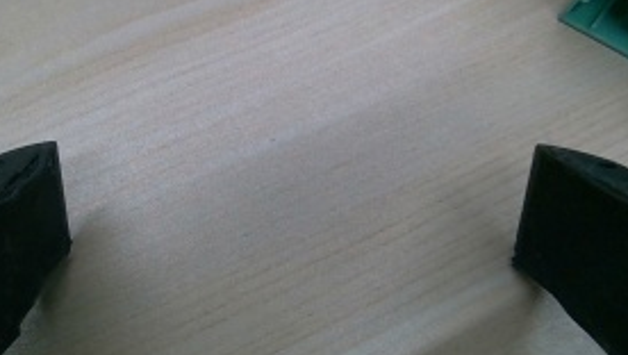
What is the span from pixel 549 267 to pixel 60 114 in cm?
10.1

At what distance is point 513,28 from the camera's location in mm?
128

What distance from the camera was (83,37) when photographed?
114 mm

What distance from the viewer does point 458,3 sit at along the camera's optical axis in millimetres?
130

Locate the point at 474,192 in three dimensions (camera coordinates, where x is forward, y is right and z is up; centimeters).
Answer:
(11.1, 3.3, -0.3)

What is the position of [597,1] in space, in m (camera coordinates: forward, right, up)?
(0.130, 0.070, 0.044)

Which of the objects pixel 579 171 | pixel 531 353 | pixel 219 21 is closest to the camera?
pixel 579 171

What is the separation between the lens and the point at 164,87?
11.2cm

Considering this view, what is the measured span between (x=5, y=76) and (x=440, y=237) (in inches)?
4.13

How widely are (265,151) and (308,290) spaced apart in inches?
1.21

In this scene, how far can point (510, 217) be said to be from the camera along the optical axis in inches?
4.32

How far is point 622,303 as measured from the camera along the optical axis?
72 millimetres

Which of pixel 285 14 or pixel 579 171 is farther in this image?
pixel 285 14

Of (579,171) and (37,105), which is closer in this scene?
(579,171)

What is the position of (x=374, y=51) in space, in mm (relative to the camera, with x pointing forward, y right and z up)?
(121, 14, 31)

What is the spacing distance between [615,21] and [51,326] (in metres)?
0.146

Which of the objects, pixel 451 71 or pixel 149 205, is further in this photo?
pixel 451 71

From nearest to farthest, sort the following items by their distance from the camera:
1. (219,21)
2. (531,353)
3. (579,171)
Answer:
1. (579,171)
2. (531,353)
3. (219,21)

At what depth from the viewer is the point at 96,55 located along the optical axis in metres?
0.113

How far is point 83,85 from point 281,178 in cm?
5.2

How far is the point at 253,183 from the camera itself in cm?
10.6

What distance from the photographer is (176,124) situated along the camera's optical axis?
108mm

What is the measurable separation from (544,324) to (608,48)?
0.071 metres
